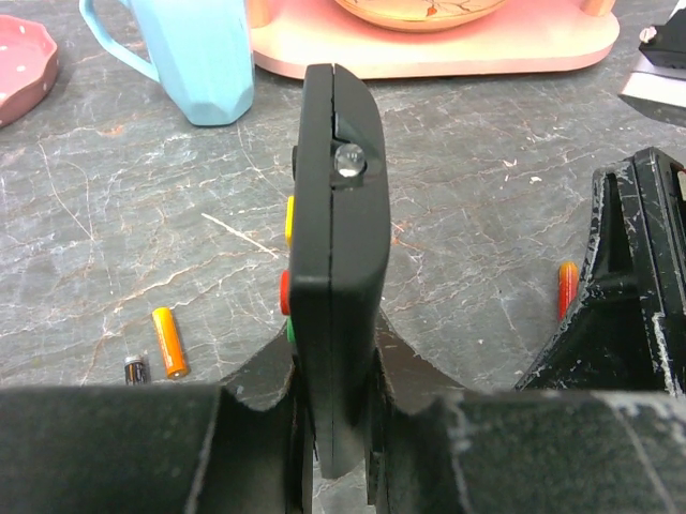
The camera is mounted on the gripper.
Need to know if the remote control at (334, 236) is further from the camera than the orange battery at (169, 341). nope
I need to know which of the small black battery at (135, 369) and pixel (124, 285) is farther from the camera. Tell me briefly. My answer is pixel (124, 285).
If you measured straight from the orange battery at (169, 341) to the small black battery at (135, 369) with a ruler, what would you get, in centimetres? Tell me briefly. ~2 centimeters
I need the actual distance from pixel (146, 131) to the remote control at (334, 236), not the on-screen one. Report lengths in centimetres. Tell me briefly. approx 36 centimeters
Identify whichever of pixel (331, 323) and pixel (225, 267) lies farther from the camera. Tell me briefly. It's pixel (225, 267).
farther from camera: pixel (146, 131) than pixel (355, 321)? yep
